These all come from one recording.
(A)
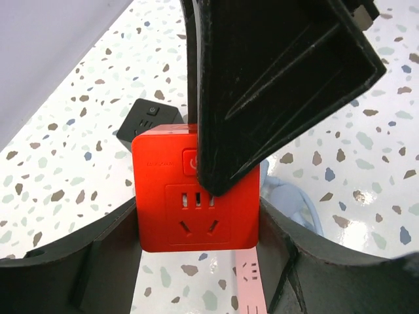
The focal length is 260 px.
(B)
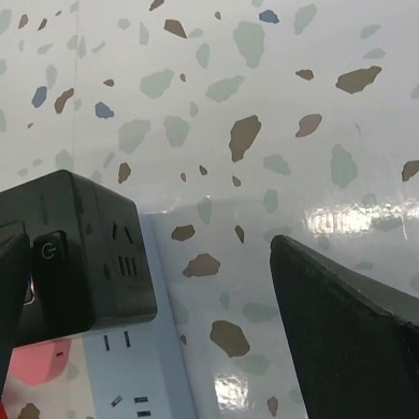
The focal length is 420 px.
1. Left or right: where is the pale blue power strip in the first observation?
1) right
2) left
1
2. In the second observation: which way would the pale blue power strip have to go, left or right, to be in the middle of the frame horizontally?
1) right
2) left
1
